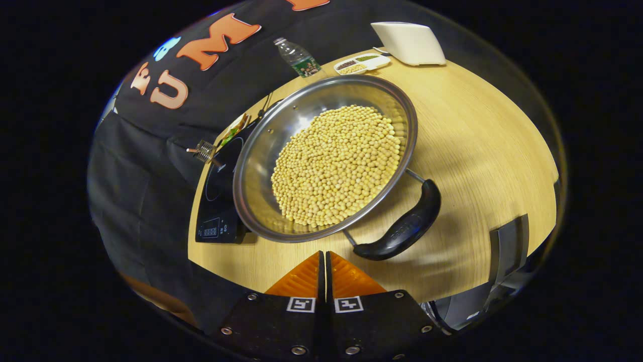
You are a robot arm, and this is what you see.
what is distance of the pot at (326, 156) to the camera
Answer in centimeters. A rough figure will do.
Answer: 23 cm.
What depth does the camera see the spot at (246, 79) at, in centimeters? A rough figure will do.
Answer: 52 cm.
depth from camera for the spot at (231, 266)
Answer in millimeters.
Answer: 268 mm.
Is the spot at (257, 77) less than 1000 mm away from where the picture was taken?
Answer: Yes.
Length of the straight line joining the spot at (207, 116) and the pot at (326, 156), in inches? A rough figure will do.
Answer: 34 in.
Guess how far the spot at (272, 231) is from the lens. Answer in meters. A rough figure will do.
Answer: 0.17 m.
